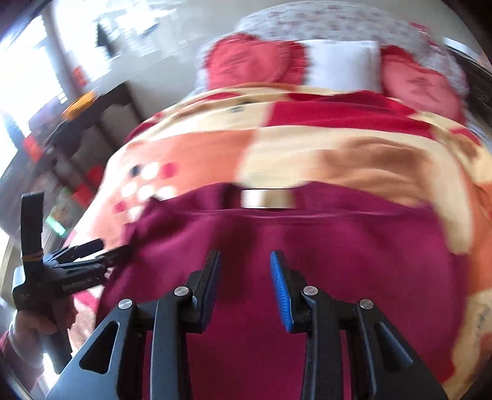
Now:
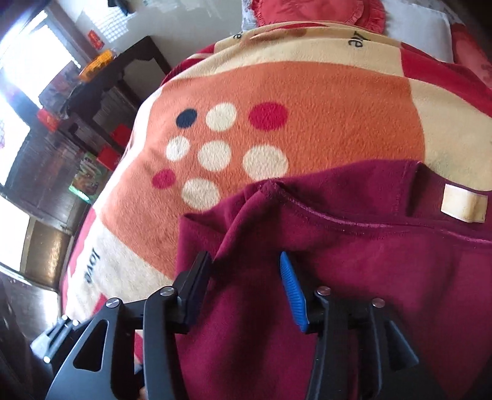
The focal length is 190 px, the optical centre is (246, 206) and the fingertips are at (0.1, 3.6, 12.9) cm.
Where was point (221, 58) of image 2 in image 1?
[158, 129]
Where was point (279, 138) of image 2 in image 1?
[174, 181]
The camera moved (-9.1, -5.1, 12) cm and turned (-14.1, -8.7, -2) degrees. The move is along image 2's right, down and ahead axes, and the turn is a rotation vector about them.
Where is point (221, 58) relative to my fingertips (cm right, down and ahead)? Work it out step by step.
Match in image 1: (158, 129)
Lens distortion: too large to triangulate
Depth ≈ 20.9 cm
Right of the camera ≈ -3.6 cm
Down from the camera ≈ -21.2 cm
Offset = (right, down, depth) − fingertips = (-3.6, -21.2, 20.9) − (0.1, 3.6, 12.9) = (-3.7, -24.8, 8.0) cm
Would the fingertips close on that exact spot? no
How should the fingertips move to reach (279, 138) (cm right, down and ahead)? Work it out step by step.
Match in image 1: (174, 181)
Lens distortion: too large to triangulate
Depth ≈ 13.7 cm
Right of the camera ≈ 2.5 cm
Down from the camera ≈ -5.2 cm
Offset = (right, down, depth) − fingertips = (2.5, -5.2, 13.7) − (0.1, 3.6, 12.9) = (2.4, -8.8, 0.8) cm
Would the fingertips close on that exact spot? no
